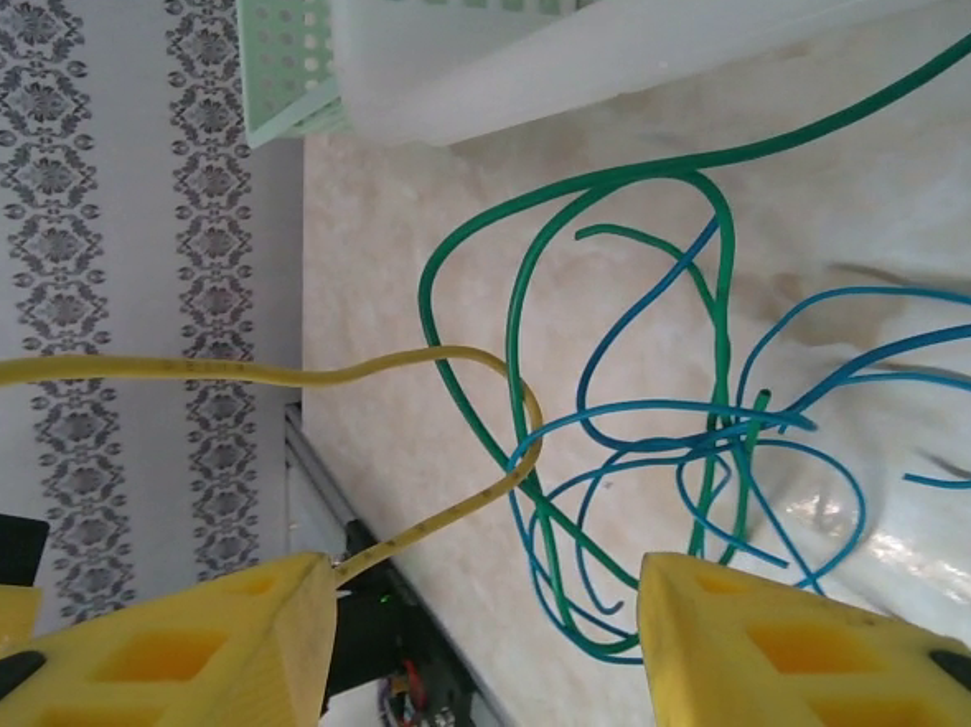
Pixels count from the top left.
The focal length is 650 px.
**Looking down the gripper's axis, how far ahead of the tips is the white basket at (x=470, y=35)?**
17.2 centimetres.

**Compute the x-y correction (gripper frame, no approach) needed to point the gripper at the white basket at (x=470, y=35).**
0.4 centimetres left, 7.0 centimetres up.

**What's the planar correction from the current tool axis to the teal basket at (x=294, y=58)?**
12.6 centimetres left, 5.3 centimetres up.

